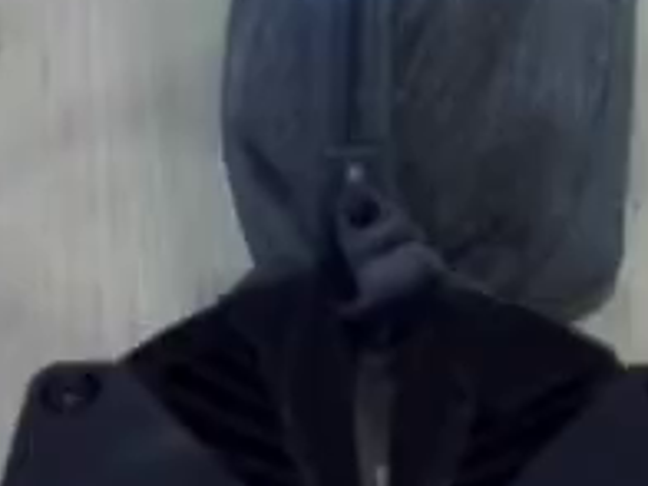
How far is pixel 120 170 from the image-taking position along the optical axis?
25.8cm

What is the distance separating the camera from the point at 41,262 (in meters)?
0.252

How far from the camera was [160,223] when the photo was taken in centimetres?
25.4

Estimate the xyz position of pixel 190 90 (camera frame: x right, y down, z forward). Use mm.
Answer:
(-29, -33, 263)

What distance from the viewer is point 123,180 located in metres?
0.257

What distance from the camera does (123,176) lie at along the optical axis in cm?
25.7

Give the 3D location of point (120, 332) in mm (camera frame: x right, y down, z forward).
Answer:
(-41, 18, 247)

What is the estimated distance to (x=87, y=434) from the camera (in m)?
0.139

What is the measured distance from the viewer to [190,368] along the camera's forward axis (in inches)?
6.00

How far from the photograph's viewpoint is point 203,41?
0.266 metres

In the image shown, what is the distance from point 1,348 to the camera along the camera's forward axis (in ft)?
0.810
